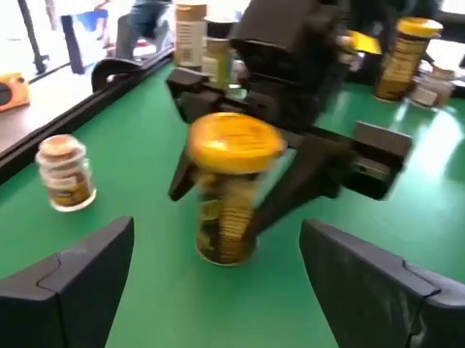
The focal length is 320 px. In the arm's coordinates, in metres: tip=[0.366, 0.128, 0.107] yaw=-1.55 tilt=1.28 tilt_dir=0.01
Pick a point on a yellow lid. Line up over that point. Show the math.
Yellow lid: at (236, 145)
Spot straight below the gripper: below the picture
Offset right in the picture ≈ 0.017 m
Offset up in the picture ≈ 0.080 m
Picture right, in the arm's axes = (cos(yaw), sin(yaw)) = (cos(-1.55), sin(-1.55)) = (0.021, -1.000)
Picture up, in the arm's axes = (-sin(yaw), cos(yaw)) = (1.000, 0.021)
Move = offset right × picture right + offset up × picture up = 0.017 × (0.021, -1.000) + 0.080 × (1.000, 0.021) = (0.080, -0.015) m
Target = tip + move = (0.366, 0.128) + (0.080, -0.015) = (0.446, 0.113) m
Length of the move = √(0.080² + (-0.015)²) = 0.081 m
Lined up to begin with (within 0.02 m)? 0.081 ≥ 0.02, so no
